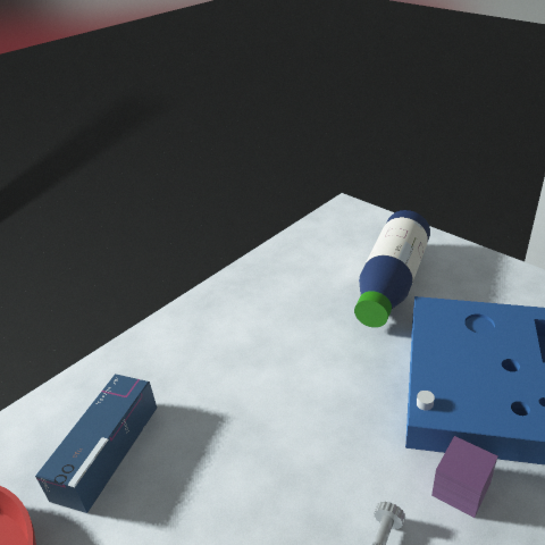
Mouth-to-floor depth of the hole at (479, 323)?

Approximately 0.3 centimeters

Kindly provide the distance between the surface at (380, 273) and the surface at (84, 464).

Approximately 27.5 centimeters

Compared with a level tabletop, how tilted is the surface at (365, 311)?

Approximately 90°

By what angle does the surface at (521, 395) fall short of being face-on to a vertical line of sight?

Approximately 1°

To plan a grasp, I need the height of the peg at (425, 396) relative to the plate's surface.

Approximately 0.7 centimeters

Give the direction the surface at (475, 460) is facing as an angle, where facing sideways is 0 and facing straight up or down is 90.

Approximately 90°

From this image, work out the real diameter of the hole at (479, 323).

Approximately 2.4 centimeters

